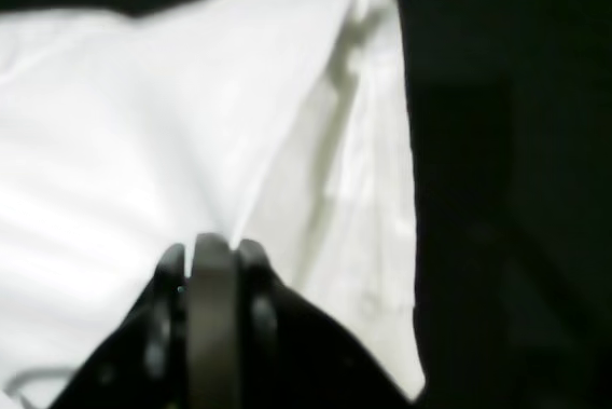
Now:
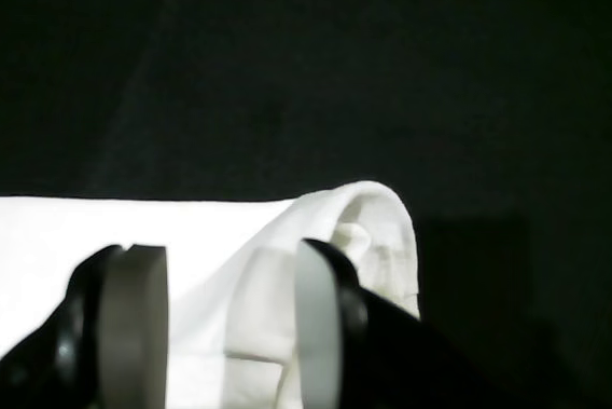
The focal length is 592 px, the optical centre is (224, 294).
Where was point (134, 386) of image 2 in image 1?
on the gripper
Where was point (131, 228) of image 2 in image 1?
[44, 213]
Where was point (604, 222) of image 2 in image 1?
out of view
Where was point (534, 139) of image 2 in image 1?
[533, 87]
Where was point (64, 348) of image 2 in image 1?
on the gripper
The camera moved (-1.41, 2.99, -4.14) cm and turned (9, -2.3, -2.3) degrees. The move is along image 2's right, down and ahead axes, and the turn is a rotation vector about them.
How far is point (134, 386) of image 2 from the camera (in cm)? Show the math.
Same point in image 1: it moves with the camera, so can't triangulate
Estimated depth ≈ 8.3 cm
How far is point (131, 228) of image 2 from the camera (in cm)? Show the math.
Same point in image 1: (44, 213)
Lens distortion: small
With the camera's turn undone = (44, 213) rotated by (-9, 2.3, 2.3) degrees = (73, 300)
Disparity in y = 300 − 228 = 72 px
Pixels from centre = 300 − 294 = 6 px
Depth = (focal length × move down − pixels from centre × move ahead) ÷ disparity = (592 × 2.99 − 6 × (-4.14)) ÷ 72 = (1770.08 − (-24.84)) ÷ 72 = 1794.92 ÷ 72 = 24.9 cm
